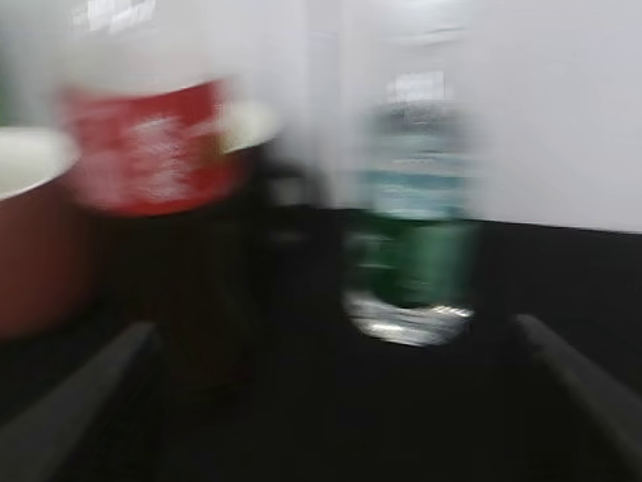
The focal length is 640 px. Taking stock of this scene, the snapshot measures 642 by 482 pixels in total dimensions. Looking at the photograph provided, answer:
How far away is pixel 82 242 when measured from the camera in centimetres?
45.0

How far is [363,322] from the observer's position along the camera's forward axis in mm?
429

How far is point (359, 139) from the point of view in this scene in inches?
21.86

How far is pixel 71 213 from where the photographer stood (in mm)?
435

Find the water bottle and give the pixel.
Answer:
(415,197)

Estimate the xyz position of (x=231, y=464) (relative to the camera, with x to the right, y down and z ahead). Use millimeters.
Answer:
(-46, 116, 338)

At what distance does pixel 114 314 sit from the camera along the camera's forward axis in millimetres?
451

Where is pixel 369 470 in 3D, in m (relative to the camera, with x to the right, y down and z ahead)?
(0.025, 0.117, 0.329)

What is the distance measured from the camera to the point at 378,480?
1.065 ft

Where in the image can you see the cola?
(160, 197)

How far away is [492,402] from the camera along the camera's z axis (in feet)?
1.20

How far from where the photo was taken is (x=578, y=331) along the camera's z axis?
41.2cm

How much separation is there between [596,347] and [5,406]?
0.35 m
